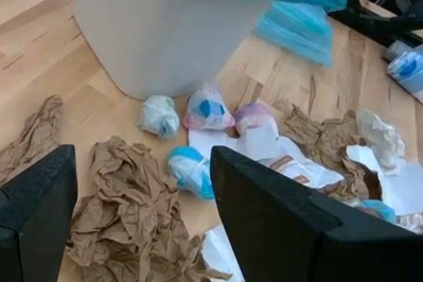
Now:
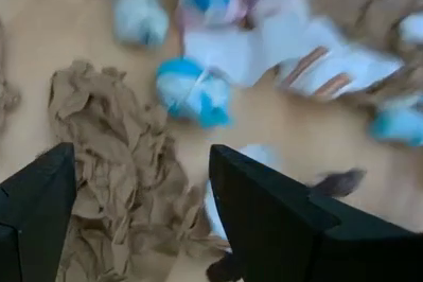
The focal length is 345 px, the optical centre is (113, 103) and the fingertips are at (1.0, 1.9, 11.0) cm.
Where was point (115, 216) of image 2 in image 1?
[141, 242]
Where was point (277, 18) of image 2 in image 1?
[257, 130]
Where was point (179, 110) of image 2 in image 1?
[185, 183]
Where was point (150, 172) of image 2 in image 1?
[167, 215]
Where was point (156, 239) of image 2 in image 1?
[162, 277]
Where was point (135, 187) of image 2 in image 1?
[156, 224]
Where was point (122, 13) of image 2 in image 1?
[148, 109]
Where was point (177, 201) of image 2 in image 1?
[183, 244]
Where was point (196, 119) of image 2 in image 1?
[197, 192]
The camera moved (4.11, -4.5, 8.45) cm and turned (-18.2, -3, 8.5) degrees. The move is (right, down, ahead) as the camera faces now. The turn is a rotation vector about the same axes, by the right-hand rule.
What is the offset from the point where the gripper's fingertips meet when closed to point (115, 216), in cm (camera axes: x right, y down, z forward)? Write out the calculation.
Same point in image 1: (141, 242)
Lens distortion: small
Without the rotation = (141, 242) rotated by (18.2, 3, -8.5) degrees = (168, 120)
Parallax in y = 120 - 216 = -96 px
Pixels from centre = 120 - 103 = 17 px
Depth = (focal length * move down - pixels from centre * move ahead) / parallax = (345 * (-4.5) - 17 * 8.45) / (-96) = (-1552.5 - 143.65) / (-96) = -1696.15 / (-96) = 17.7 cm
Right of the camera = (x - centre x) * depth / focal length = (115 - 113) * 17.7 / 345 = 0.1 cm
Down from the camera = (y - centre y) * depth / focal length = (216 - 103) * 17.7 / 345 = 5.8 cm
Offset = (right, down, depth) - fingertips = (0.1, 5.8, 17.7) - (1.0, 1.9, 11.0) = (-0.9, 3.9, 6.7) cm
Is that point where the fingertips would close? no
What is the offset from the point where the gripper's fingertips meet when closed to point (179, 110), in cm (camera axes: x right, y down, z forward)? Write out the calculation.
Same point in image 1: (185, 183)
Lens distortion: small
Without the rotation = (185, 183) rotated by (18.2, 3, -8.5) degrees = (206, 60)
Parallax in y = 60 - 110 = -50 px
Pixels from centre = 60 - 103 = -43 px
Depth = (focal length * move down - pixels from centre * move ahead) / parallax = (345 * (-4.5) - (-43) * 8.45) / (-50) = (-1552.5 - (-363.35)) / (-50) = -1189.15 / (-50) = 23.8 cm
Right of the camera = (x - centre x) * depth / focal length = (179 - 113) * 23.8 / 345 = 4.6 cm
Down from the camera = (y - centre y) * depth / focal length = (110 - 103) * 23.8 / 345 = 0.5 cm
Offset = (right, down, depth) - fingertips = (4.6, 0.5, 23.8) - (1.0, 1.9, 11.0) = (3.6, -1.4, 12.8) cm
Is that point where the fingertips would close? no
